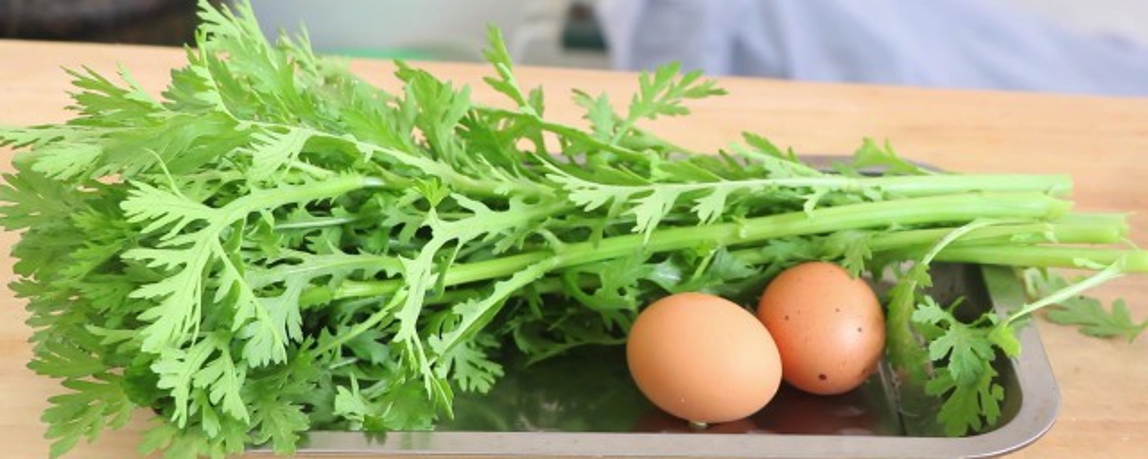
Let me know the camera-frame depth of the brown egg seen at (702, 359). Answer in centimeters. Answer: Depth: 69.3cm.
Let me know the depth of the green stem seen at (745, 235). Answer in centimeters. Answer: Depth: 72.5cm.
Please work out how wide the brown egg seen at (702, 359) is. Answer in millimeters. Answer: Probably around 44mm.
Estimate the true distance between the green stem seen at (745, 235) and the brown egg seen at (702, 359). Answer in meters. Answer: About 0.057m, straight-line.
